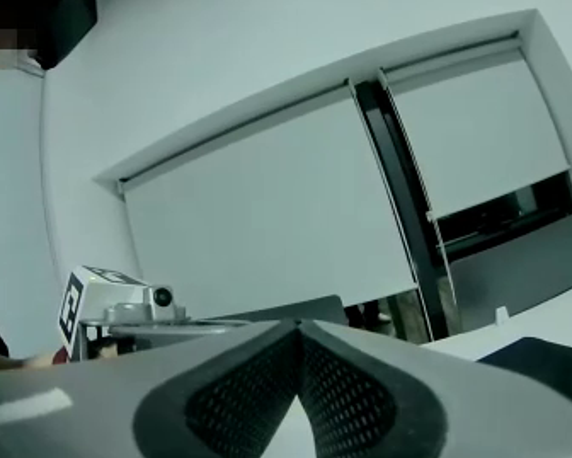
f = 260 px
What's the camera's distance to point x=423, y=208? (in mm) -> roughly 920mm
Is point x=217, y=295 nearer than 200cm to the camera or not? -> yes
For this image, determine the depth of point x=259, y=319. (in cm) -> roughly 89.5cm
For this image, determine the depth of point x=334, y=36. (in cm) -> roughly 74.3cm
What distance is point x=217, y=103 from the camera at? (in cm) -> roughly 89.1cm
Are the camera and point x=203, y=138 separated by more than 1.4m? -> no
